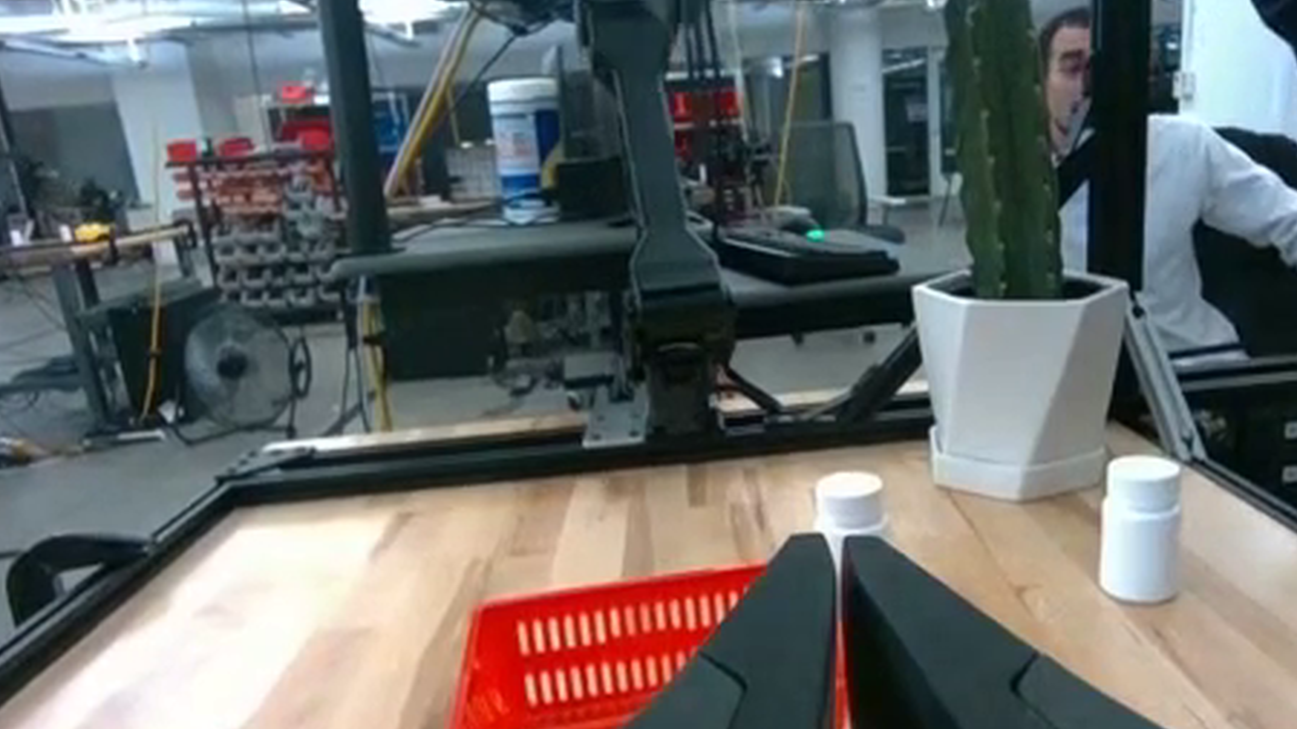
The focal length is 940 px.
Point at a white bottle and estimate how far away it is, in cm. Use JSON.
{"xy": [1142, 476], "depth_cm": 47.9}
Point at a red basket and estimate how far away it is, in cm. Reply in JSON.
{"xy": [575, 652], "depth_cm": 41.7}
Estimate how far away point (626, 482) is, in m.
0.67
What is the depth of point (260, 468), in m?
0.72
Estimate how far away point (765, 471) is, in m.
0.68
